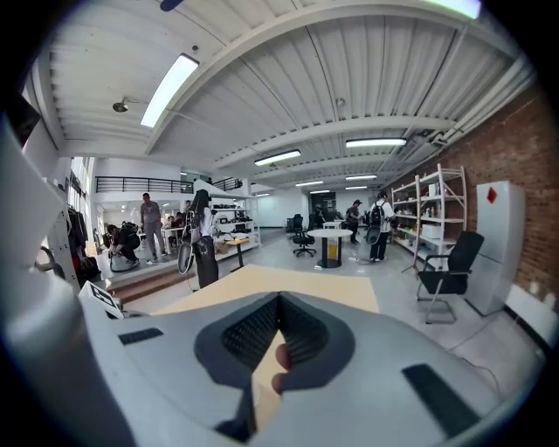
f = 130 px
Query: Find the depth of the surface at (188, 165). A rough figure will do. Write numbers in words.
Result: Two hundred sixty-nine centimetres
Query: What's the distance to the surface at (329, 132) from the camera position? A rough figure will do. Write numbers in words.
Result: Two hundred five centimetres
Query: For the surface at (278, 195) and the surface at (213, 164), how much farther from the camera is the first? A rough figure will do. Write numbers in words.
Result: Two hundred forty-six centimetres
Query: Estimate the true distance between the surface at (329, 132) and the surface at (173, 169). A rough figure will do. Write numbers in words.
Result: Seven hundred twenty-five centimetres
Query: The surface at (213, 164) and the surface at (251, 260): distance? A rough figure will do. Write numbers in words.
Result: Two hundred ninety centimetres
